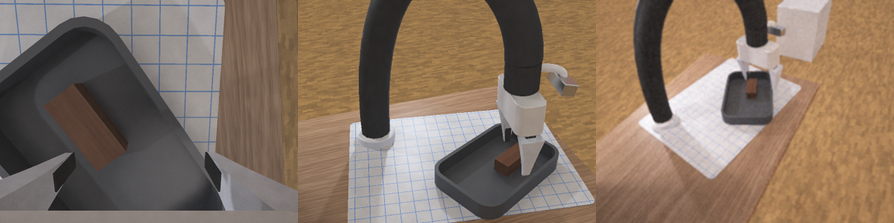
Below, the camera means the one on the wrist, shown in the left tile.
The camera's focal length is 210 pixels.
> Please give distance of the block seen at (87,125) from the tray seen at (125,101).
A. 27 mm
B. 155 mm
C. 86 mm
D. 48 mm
D
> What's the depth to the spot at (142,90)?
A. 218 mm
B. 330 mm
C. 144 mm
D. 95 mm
A
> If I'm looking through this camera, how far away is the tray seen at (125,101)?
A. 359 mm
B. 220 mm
B
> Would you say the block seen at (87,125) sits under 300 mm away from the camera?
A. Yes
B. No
A
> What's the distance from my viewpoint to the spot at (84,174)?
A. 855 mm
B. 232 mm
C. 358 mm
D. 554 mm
B
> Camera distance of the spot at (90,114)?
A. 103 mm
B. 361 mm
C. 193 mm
C
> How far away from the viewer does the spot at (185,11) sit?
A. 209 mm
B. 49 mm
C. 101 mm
A
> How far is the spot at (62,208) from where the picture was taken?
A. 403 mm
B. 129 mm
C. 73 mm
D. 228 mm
D
